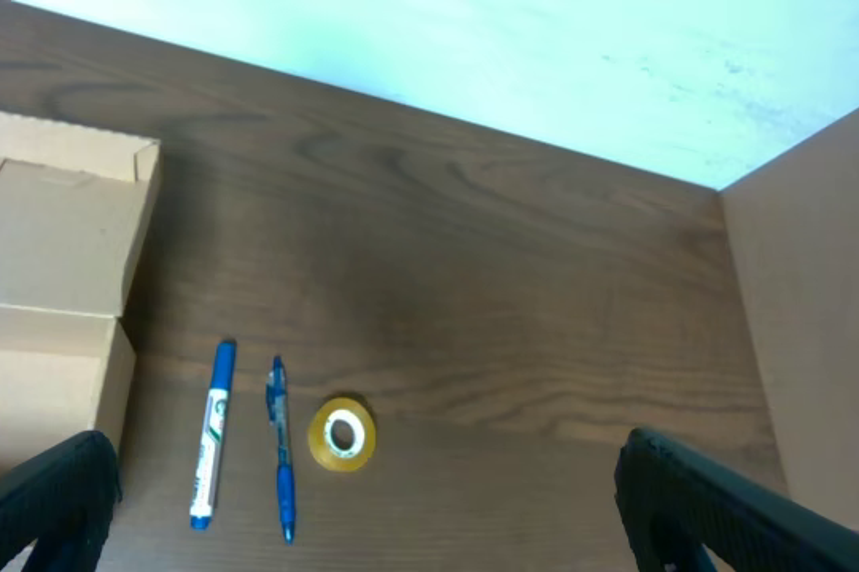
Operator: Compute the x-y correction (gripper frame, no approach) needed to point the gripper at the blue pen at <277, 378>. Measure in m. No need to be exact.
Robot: left 0.07 meters, down 0.18 meters
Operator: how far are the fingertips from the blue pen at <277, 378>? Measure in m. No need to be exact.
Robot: 0.35 meters
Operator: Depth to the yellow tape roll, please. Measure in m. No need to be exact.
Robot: 0.41 meters
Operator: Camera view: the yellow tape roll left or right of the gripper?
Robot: left
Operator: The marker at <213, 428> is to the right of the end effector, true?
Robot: no
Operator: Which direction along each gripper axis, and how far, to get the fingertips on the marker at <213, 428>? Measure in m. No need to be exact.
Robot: left 0.12 meters, down 0.20 meters, forward 0.24 meters
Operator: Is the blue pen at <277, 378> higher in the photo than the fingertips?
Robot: yes
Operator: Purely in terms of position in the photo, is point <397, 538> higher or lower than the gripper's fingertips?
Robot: lower
